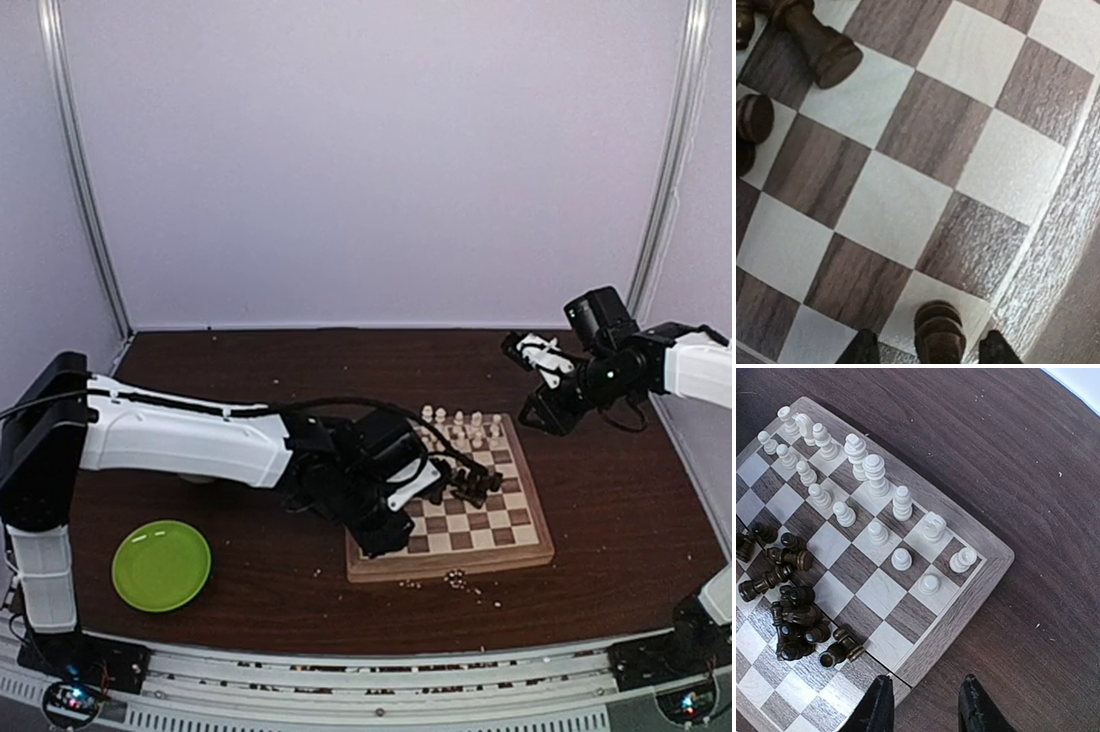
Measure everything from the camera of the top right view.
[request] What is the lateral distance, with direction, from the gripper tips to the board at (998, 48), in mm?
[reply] About 24 mm to the right.
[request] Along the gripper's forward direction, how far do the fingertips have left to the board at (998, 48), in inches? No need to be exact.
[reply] Looks like 2 in.
